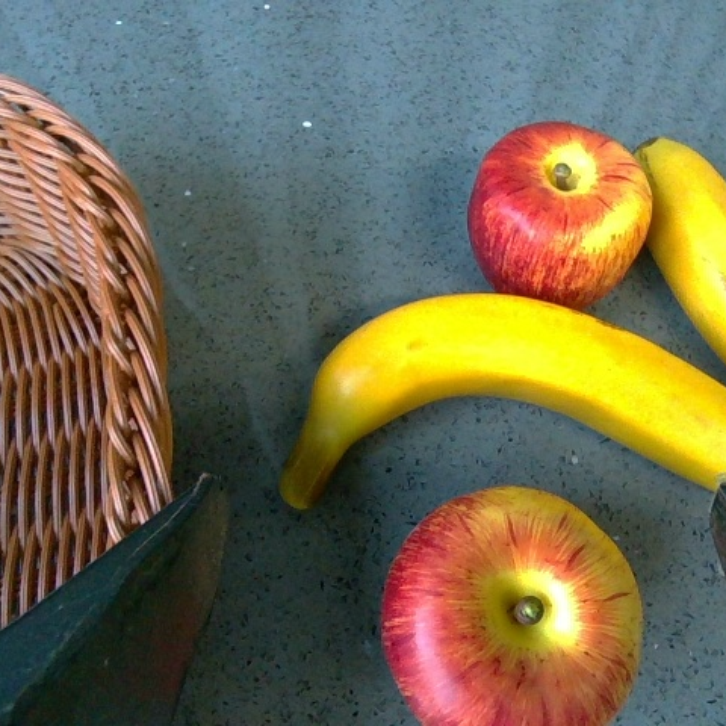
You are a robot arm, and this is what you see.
What's the remaining forward stroke to the apple basket near column 49, row 416? Roughly is fine.
10 cm
How far to the side of the end effector does the apple basket near column 49, row 416 lie? Roughly is fine.
left 14 cm
